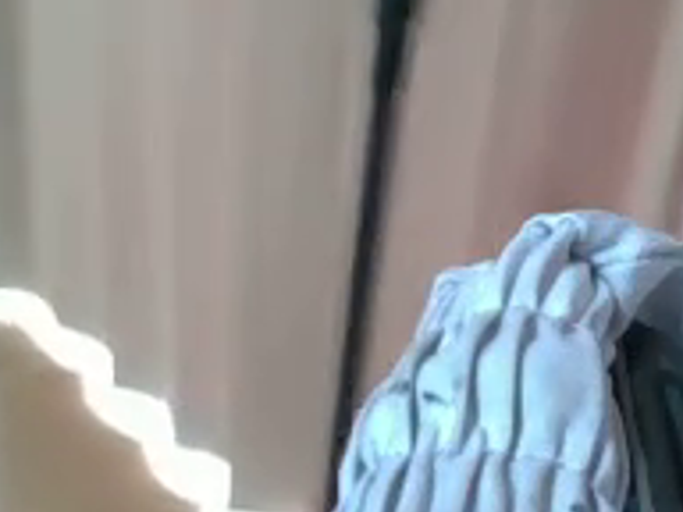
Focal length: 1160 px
viewer distance to pixel (297, 282) (cm): 115
viewer distance to pixel (147, 378) (cm): 144
viewer distance to pixel (233, 44) (cm): 111
viewer distance to pixel (282, 12) (cm): 104
viewer distance to pixel (16, 23) (cm): 141
viewer distance to pixel (275, 151) (cm): 111
